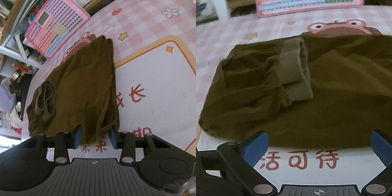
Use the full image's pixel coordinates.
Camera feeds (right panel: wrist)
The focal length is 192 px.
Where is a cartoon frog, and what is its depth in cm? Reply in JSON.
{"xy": [337, 28], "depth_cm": 43.2}
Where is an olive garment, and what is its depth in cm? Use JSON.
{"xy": [345, 89], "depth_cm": 26.6}
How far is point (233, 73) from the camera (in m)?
0.258
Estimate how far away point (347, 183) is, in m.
0.192
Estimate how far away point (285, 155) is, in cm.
22.3
